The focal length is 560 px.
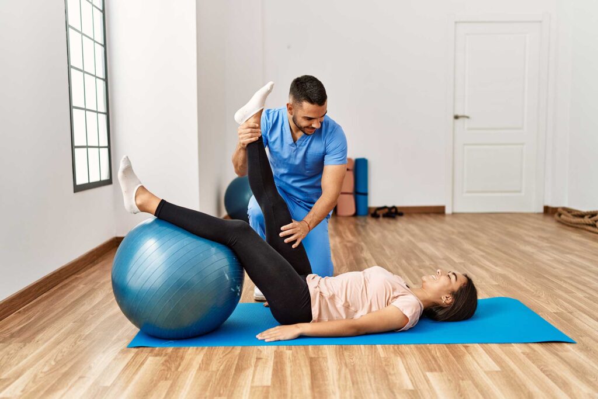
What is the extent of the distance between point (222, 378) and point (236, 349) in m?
0.26

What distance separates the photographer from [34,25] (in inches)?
113

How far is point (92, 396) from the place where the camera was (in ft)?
5.60

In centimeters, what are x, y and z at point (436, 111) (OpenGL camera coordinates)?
(153, 97, -625)

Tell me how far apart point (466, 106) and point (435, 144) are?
1.73ft

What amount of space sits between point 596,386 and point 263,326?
1227 millimetres

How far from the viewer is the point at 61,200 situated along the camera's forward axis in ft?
10.5

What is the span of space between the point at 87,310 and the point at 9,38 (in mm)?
1314

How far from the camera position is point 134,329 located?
2.37m

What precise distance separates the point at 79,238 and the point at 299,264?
5.63 ft

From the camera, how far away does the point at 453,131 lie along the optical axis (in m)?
6.23

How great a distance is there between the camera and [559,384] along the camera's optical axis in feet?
5.85

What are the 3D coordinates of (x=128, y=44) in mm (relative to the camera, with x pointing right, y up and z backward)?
(-1232, 1120, -4070)

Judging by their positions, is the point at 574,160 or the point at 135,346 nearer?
the point at 135,346

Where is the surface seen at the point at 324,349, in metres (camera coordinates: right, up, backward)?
(0.09, -0.55, -2.09)

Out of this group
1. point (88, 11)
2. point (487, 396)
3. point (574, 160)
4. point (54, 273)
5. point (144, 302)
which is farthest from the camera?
point (574, 160)

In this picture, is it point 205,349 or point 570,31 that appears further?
point 570,31

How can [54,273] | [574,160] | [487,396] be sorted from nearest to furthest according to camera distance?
1. [487,396]
2. [54,273]
3. [574,160]

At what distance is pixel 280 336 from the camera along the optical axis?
2.12 metres

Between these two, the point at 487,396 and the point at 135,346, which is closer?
the point at 487,396

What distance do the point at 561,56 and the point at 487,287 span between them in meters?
4.04

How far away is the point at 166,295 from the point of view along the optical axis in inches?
78.4

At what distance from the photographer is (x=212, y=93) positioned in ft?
15.7
